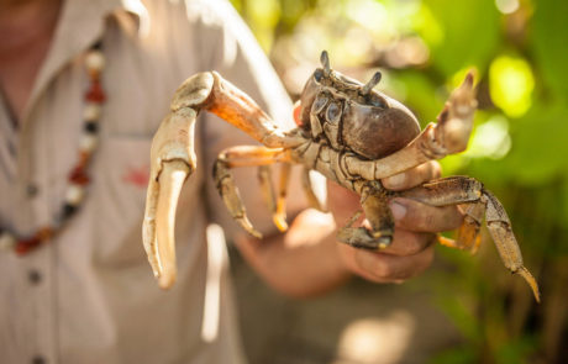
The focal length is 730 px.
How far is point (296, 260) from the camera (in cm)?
69.7
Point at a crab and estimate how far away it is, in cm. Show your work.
Pixel: (332, 151)
Endpoints: (151, 151), (499, 202)
Apparent span = √((499 - 151)² + (202 - 151)²) = 352 px
Actual span ≈ 23.0 cm
Depth = focal length × actual span / apparent span = 730 × 23.0 / 352 = 47.7 cm
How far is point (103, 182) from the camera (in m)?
0.64
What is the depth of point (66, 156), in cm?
63.5
